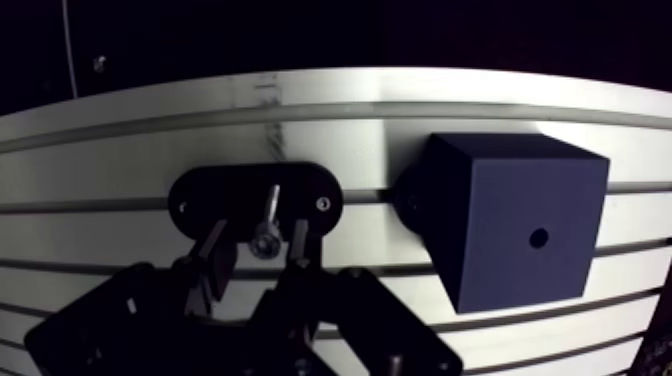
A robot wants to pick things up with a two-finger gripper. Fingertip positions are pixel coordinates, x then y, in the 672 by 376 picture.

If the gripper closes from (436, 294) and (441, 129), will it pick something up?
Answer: Yes

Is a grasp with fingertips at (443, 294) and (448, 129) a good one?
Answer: Yes

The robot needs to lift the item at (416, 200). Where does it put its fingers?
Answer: [[436, 294], [465, 128]]

